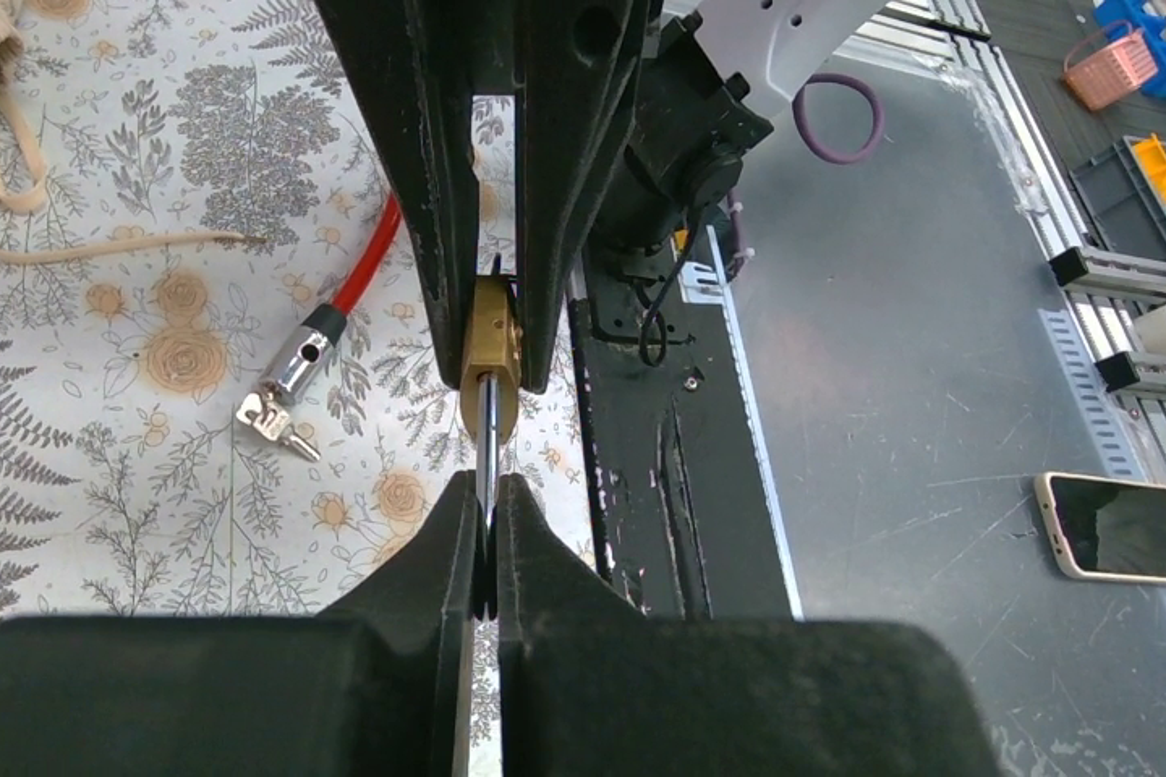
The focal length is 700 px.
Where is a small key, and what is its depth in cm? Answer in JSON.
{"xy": [261, 413], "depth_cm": 36.9}
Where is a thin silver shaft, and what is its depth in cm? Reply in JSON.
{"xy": [489, 392], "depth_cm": 14.3}
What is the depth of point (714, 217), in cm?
55.0
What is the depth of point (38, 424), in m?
0.350
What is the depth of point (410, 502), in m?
0.390
